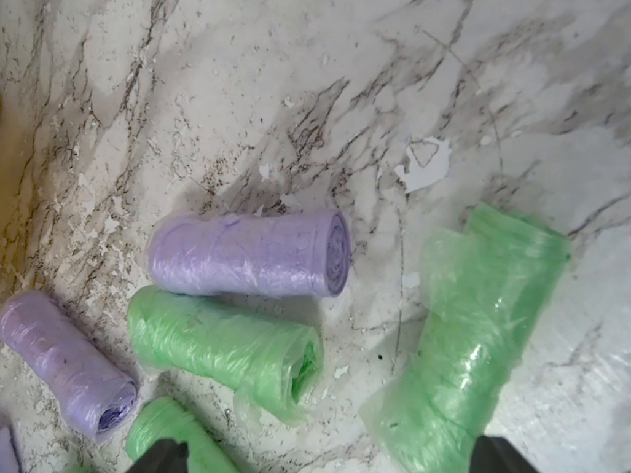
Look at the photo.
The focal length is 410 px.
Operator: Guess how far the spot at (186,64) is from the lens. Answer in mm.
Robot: 231 millimeters.
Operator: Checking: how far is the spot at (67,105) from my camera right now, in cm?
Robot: 27.7 centimeters.
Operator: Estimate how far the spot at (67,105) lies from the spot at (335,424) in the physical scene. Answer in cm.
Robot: 25.4 centimeters.
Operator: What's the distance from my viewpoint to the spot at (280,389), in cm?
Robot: 18.3 centimeters.
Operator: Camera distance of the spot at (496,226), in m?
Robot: 0.144 meters.
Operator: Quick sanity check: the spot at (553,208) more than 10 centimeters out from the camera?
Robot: Yes.
